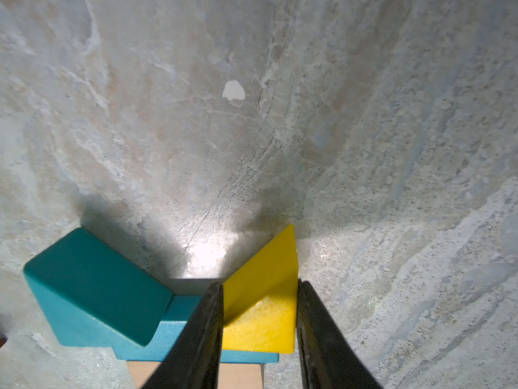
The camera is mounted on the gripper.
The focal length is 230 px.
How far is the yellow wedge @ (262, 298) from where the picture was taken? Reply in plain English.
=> The yellow wedge @ (262, 298) sits 85 millimeters from the camera.
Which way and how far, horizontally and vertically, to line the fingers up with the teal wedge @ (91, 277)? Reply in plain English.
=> Depth aside, aligning with the teal wedge @ (91, 277) needs a move of 69 millimeters left and 11 millimeters up.
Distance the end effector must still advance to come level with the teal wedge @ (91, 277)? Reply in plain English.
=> The approach-axis offset between the TCP and the teal wedge @ (91, 277) is 7 millimeters.
